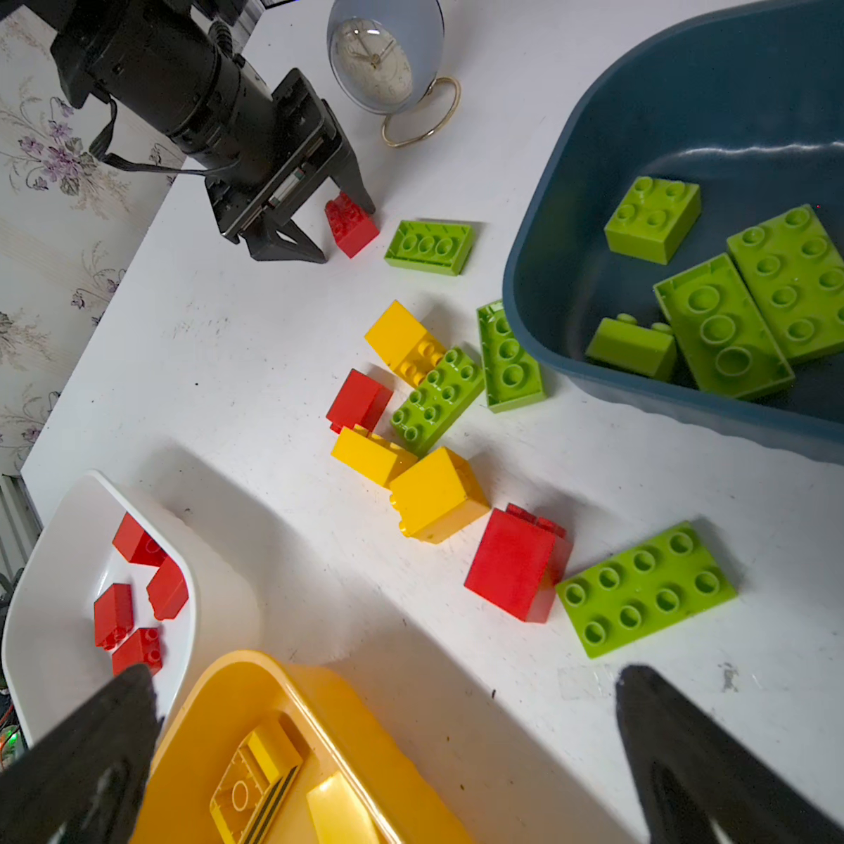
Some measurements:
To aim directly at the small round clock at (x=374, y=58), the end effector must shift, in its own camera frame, up.
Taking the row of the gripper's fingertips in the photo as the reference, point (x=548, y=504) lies above it.
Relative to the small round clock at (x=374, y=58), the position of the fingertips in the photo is lower.
